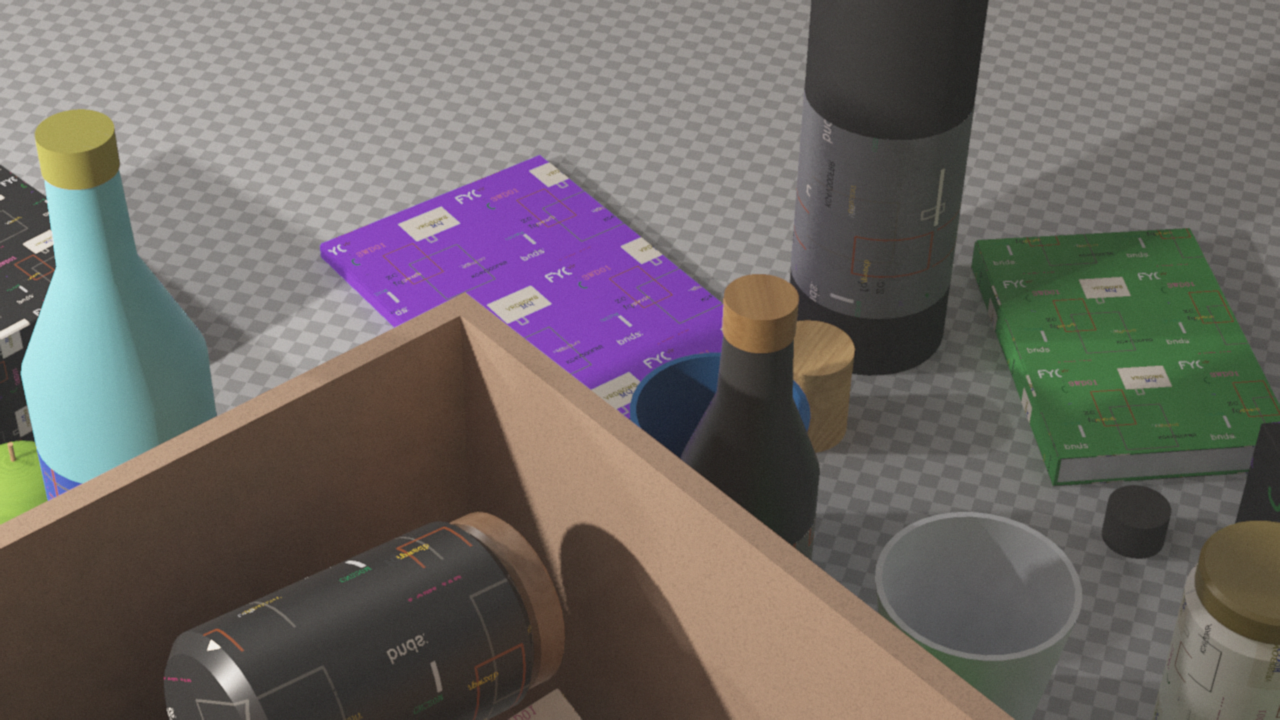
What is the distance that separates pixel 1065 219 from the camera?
4.342 feet

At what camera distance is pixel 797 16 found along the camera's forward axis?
4.906 ft

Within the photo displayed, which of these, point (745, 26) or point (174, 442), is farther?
point (745, 26)

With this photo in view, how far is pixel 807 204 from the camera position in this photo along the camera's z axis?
3.828 ft

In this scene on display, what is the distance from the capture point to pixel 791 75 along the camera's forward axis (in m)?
1.439

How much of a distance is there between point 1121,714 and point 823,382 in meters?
0.225

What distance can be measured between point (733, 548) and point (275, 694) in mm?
172

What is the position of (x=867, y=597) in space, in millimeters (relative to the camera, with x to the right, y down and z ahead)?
(111, 116, 1082)

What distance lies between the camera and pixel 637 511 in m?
0.851

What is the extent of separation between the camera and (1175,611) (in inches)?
42.46

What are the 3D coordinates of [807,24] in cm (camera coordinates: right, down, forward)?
(11.2, -22.5, 148.8)

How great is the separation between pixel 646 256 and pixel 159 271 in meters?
0.279

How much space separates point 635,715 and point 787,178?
1.663ft

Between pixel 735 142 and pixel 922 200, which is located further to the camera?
pixel 735 142

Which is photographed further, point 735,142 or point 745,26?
point 745,26

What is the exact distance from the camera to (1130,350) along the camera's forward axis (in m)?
1.199

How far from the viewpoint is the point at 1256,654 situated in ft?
2.969

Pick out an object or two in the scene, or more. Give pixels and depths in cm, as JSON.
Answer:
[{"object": "jar", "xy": [383, 635], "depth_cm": 79.6}]
